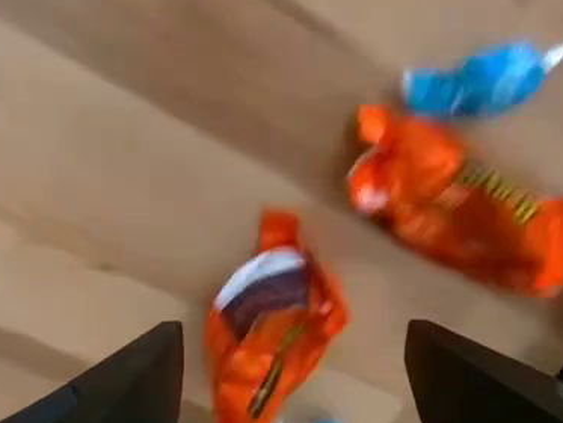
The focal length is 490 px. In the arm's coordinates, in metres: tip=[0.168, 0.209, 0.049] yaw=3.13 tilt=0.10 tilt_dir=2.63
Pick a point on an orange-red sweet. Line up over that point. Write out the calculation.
Orange-red sweet: at (269, 346)
Spot straight below the gripper: (281, 268)
Gap right in the picture ≈ -0.005 m
Gap up in the picture ≈ -0.021 m
Picture right, in the arm's axes = (cos(yaw), sin(yaw)) = (cos(3.13), sin(3.13)) = (-1.000, 0.012)
Picture up, in the arm's axes = (-sin(yaw), cos(yaw)) = (-0.012, -1.000)
Move = gap right × picture right + gap up × picture up = -0.005 × (-1.000, 0.012) + (-0.021) × (-0.012, -1.000) = (0.005, 0.021) m
Goal = tip + move = (0.168, 0.209) + (0.005, 0.021) = (0.173, 0.230) m
Length of the move = √(0.005² + 0.021²) = 0.022 m
Lined up before moving (within 0.02 m)? 0.022 ≥ 0.02, so no
